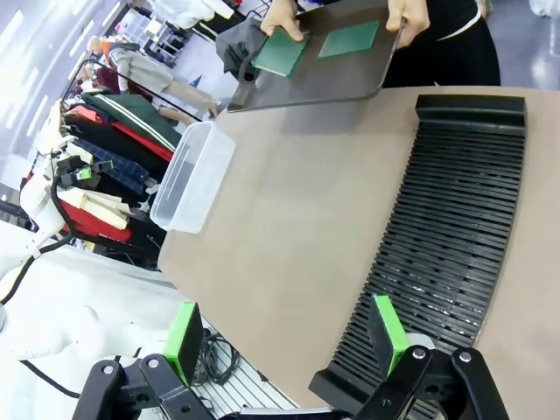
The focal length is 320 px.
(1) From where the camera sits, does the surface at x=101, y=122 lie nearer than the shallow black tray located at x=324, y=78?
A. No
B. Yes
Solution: A.
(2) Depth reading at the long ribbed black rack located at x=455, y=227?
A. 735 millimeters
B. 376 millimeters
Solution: B.
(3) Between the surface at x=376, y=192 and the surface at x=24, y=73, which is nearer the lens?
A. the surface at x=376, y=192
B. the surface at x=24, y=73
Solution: A.
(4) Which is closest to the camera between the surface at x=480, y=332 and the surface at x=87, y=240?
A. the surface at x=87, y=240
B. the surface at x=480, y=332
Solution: B.
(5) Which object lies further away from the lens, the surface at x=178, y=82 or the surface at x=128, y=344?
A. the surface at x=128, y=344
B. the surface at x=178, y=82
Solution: B.
